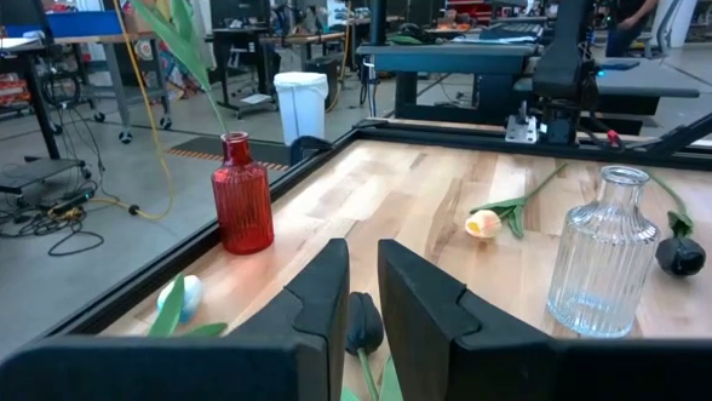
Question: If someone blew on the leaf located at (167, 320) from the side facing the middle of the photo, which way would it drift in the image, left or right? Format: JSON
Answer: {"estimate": "left"}

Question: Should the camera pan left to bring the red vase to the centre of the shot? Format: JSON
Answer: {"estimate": "yes"}

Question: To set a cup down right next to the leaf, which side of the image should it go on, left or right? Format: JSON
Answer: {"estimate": "left"}

